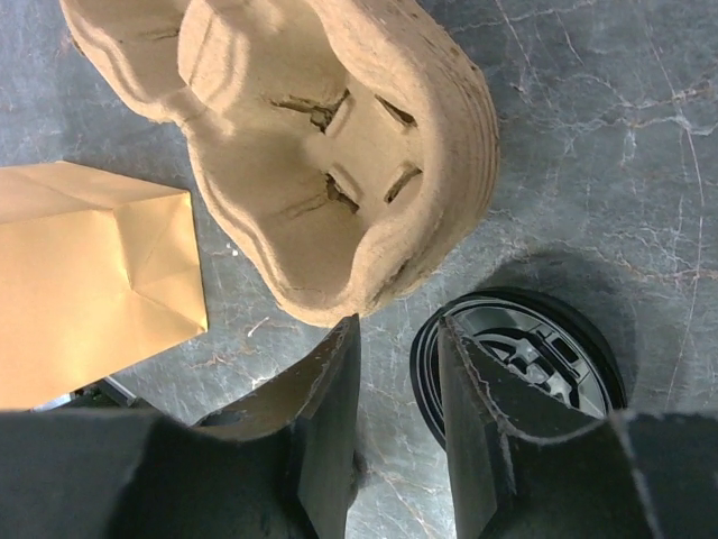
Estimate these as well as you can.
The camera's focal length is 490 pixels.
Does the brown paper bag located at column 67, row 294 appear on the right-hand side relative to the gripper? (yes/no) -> No.
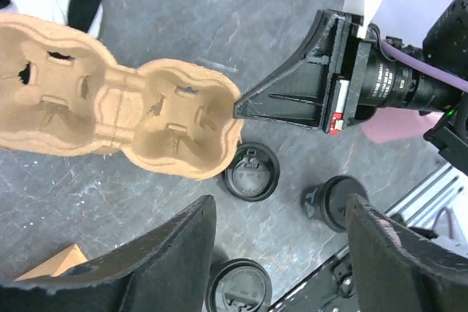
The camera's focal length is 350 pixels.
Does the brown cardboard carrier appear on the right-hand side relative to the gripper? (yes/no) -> No.
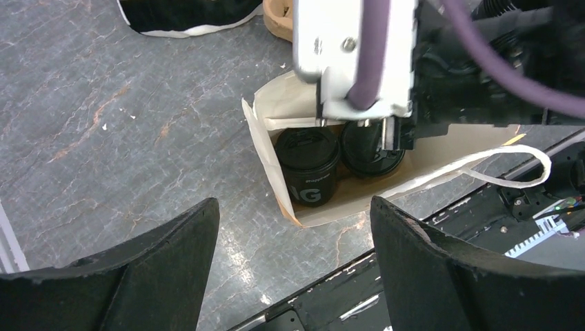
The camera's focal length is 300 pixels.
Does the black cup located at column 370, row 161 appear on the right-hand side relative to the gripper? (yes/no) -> Yes.
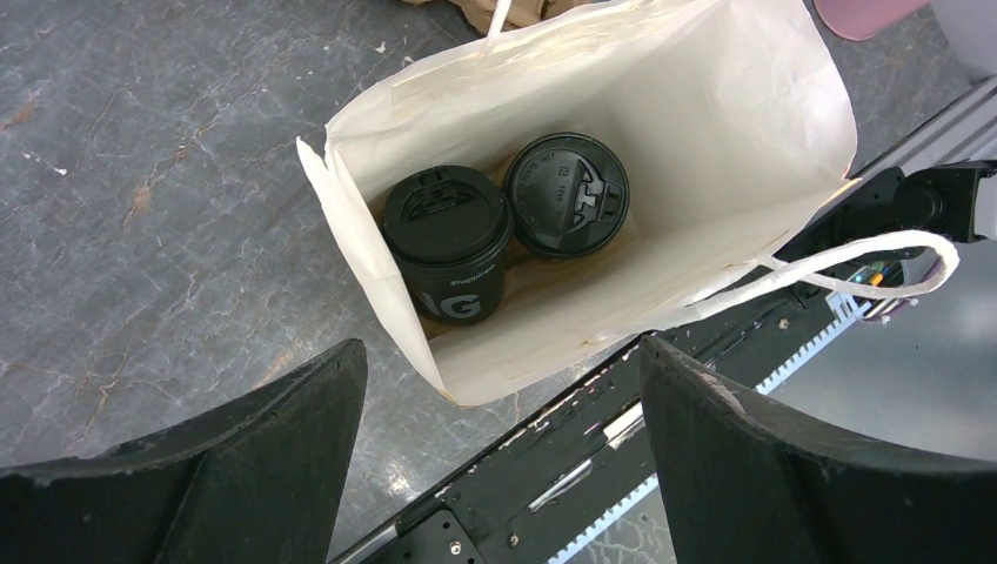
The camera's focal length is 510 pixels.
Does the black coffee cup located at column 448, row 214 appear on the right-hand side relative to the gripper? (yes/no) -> No.
